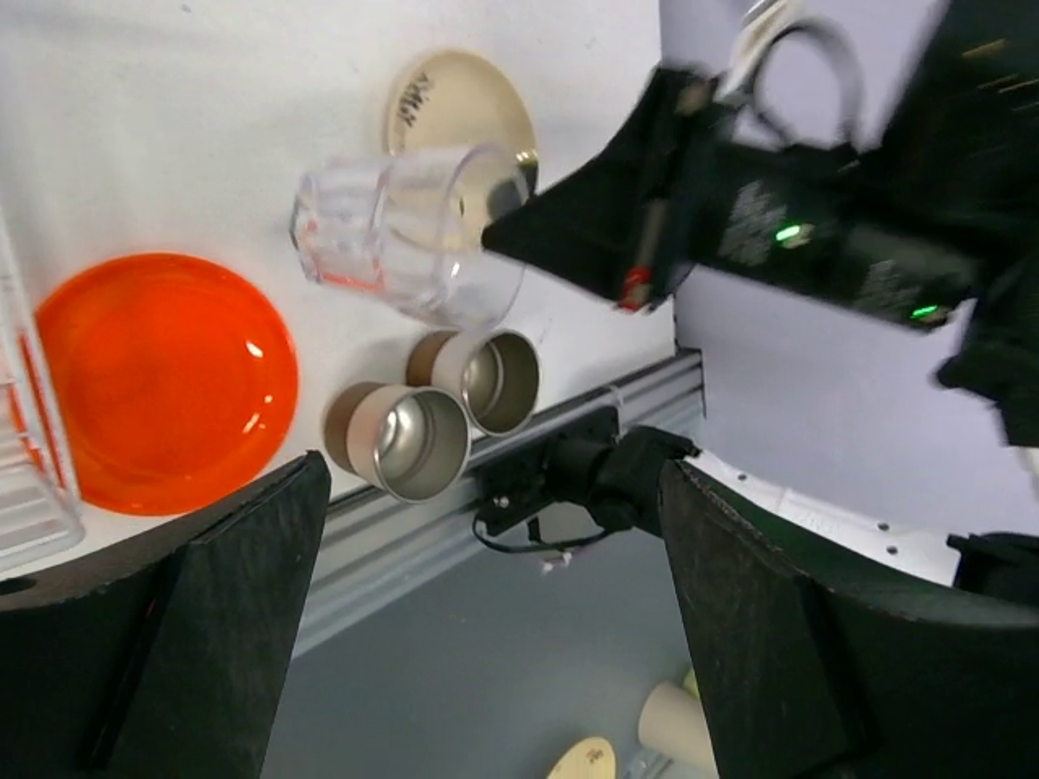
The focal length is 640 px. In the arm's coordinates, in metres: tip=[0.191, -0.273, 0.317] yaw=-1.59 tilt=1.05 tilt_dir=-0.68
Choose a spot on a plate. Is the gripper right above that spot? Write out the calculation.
Plate: at (171, 356)
Going straight down, the gripper lands at: (120, 374)
Offset right in the picture: about 0.028 m
Offset up in the picture: about 0.010 m
Picture right, in the arm's axes = (cos(yaw), sin(yaw)) = (cos(-1.59), sin(-1.59)) = (-0.019, -1.000)
Picture up, in the arm's axes = (-sin(yaw), cos(yaw)) = (1.000, -0.019)
Move = offset right * picture right + offset up * picture up = 0.028 * (-0.019, -1.000) + 0.010 * (1.000, -0.019) = (0.009, -0.028) m
New position = tip + move = (0.191, -0.273) + (0.009, -0.028) = (0.200, -0.301) m
Distance to move = sqrt(0.009^2 + (-0.028)^2) = 0.029 m
Lined up (within 0.02 m)? 0.029 >= 0.02, so no
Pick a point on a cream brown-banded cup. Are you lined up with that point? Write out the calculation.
Cream brown-banded cup: at (398, 437)
Going straight down, the gripper lands at: (120, 374)
Offset right in the picture: about 0.177 m
Offset up in the picture: about -0.057 m
Picture right, in the arm's axes = (cos(yaw), sin(yaw)) = (cos(-1.59), sin(-1.59)) = (-0.019, -1.000)
Picture up, in the arm's axes = (-sin(yaw), cos(yaw)) = (1.000, -0.019)
Move = offset right * picture right + offset up * picture up = 0.177 * (-0.019, -1.000) + (-0.057) * (1.000, -0.019) = (-0.060, -0.176) m
New position = tip + move = (0.191, -0.273) + (-0.060, -0.176) = (0.131, -0.449) m
Distance to move = sqrt((-0.060)^2 + (-0.176)^2) = 0.186 m
Lined up (within 0.02 m)? 0.186 >= 0.02, so no
